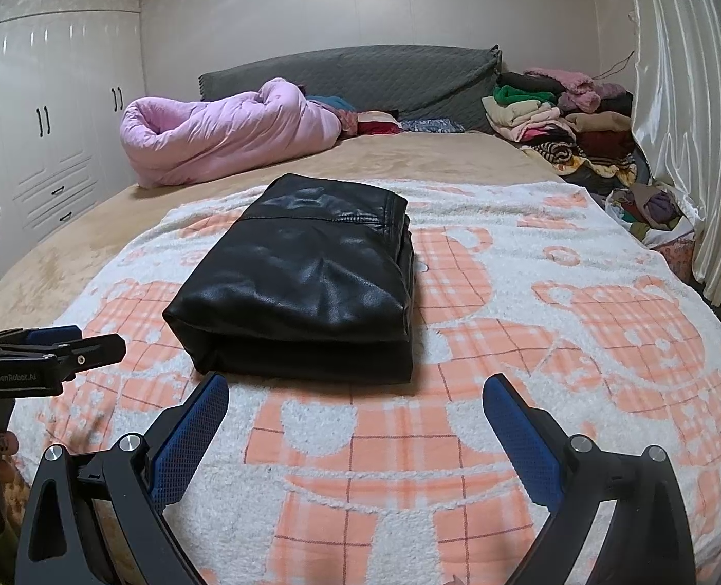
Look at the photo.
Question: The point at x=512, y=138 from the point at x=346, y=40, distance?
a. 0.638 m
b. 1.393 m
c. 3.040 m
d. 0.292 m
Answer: b

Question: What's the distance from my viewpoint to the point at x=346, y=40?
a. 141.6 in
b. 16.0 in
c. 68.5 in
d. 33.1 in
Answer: c

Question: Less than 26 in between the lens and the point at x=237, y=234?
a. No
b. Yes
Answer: b

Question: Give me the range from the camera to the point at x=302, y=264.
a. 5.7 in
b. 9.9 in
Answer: b

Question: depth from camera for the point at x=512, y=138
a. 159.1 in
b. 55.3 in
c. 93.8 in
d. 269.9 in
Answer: b

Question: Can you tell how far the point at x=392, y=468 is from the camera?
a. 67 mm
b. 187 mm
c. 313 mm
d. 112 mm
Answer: b

